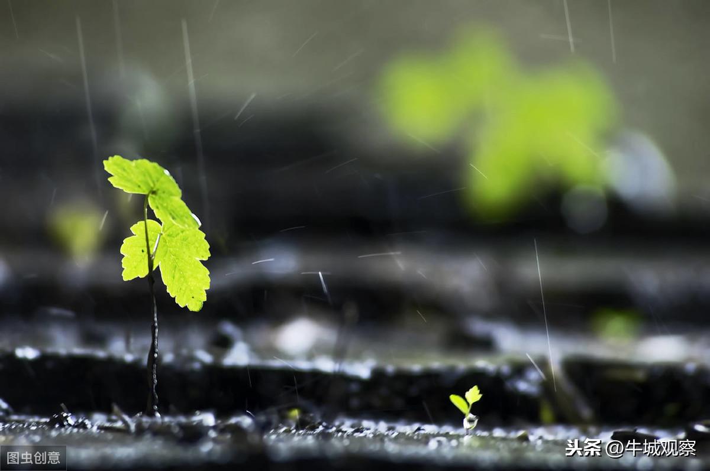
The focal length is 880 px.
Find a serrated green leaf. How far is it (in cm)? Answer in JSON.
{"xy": [151, 187], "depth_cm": 27.8}
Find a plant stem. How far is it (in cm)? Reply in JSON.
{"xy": [153, 330], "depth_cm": 28.9}
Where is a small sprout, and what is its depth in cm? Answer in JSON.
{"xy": [161, 247], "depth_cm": 29.6}
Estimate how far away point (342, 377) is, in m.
0.341
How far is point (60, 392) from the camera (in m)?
0.328
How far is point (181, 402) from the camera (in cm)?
32.9
